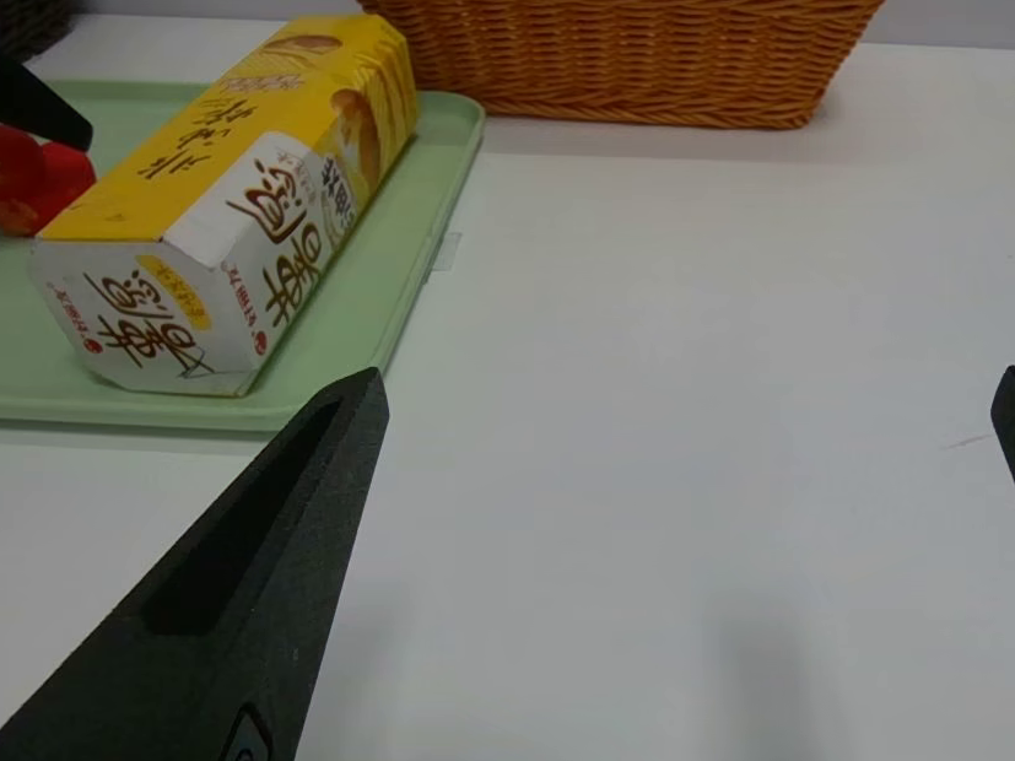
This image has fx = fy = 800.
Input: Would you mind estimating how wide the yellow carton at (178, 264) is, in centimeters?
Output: That'd be about 7.4 centimeters.
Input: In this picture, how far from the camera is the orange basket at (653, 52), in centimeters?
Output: About 40.7 centimeters.
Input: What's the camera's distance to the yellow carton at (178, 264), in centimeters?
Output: Depth: 23.1 centimeters.
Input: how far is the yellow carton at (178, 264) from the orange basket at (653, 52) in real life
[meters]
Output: Roughly 0.271 meters in a straight line.
